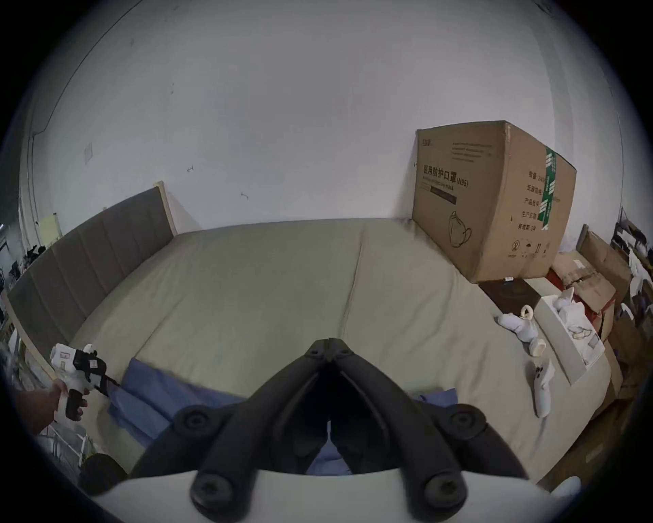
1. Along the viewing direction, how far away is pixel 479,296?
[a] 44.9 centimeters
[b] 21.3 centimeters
a
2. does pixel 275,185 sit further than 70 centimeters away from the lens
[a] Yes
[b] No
a
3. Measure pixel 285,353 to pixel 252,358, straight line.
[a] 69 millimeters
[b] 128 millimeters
a
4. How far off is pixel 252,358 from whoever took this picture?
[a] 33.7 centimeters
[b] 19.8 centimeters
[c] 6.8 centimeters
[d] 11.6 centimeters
a
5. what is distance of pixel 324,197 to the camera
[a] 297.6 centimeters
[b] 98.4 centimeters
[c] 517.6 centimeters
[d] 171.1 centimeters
b
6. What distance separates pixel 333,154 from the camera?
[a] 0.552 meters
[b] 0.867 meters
b
